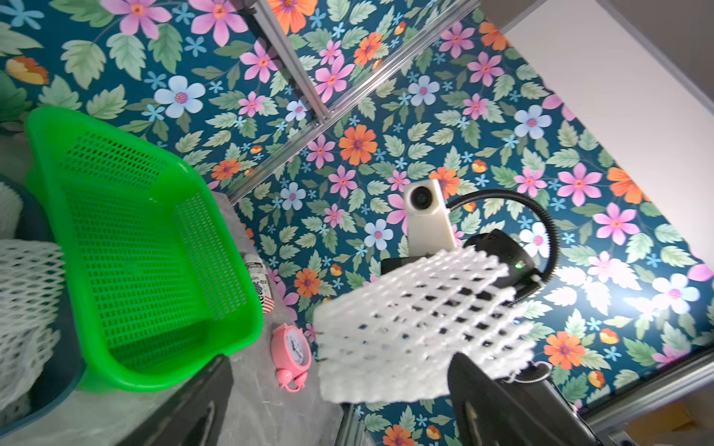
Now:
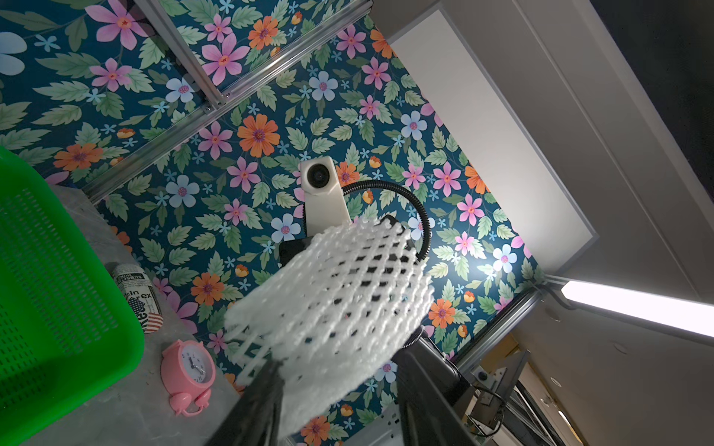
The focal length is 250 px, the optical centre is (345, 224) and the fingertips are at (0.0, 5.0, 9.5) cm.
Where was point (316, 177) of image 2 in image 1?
[419, 199]
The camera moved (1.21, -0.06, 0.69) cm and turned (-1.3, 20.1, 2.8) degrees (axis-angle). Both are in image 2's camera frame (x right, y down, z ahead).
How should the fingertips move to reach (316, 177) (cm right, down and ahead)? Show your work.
Match in image 1: (419, 199)
Lens distortion: small, but non-square pixels can throw off triangulation
Estimated depth: about 24.2 cm
Right of the camera: about -2.8 cm
Down from the camera: about -4.3 cm
From the fingertips = (right, down, depth) - fingertips = (-2.8, -4.3, 24.2) - (0.0, 5.0, 9.5) = (-2.8, -9.3, 14.7) cm
Would the fingertips close on that exact spot? no
